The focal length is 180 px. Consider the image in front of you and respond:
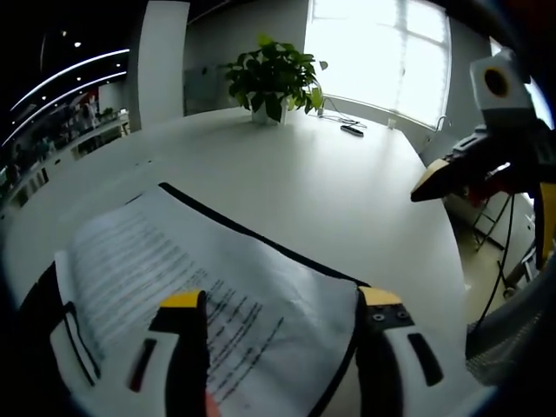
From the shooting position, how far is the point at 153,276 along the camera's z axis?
118 mm

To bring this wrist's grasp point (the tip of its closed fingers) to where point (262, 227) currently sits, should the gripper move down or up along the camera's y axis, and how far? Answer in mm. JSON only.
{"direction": "up", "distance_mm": 39}

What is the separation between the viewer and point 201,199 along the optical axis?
0.224m

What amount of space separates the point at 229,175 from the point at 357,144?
1.404 feet

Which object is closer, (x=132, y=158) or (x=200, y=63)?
(x=132, y=158)

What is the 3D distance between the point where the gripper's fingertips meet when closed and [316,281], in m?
0.028

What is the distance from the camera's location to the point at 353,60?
1.460 meters

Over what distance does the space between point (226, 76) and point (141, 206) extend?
2.080 ft

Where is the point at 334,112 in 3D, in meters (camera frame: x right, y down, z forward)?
(0.462, -0.811, 1.347)

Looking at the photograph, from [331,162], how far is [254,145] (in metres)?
0.180

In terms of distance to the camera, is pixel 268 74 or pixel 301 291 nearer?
pixel 301 291

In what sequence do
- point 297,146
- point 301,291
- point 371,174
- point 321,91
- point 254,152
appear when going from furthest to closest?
point 321,91 > point 297,146 > point 254,152 > point 371,174 > point 301,291

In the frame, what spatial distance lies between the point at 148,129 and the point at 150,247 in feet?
2.711

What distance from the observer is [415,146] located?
1568 millimetres

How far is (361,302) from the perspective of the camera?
0.089 m

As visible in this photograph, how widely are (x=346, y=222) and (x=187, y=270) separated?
0.176 m

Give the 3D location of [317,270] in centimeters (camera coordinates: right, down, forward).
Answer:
(3.3, 5.4, 15.1)

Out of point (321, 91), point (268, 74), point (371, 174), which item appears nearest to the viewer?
point (371, 174)

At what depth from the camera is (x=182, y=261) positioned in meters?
0.136

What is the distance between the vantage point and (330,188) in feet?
0.895

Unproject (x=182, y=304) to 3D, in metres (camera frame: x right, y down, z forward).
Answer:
(-0.054, 0.053, 0.081)

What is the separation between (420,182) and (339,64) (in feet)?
7.469

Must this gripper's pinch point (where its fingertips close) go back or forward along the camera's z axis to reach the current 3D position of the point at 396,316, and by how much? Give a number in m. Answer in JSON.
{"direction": "back", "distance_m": 0.051}

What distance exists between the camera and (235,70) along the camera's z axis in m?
0.523

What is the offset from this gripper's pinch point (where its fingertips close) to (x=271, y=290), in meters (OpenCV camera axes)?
(-0.010, 0.000, 0.005)

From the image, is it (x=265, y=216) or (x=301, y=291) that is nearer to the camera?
(x=301, y=291)

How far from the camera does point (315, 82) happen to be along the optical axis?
0.537m
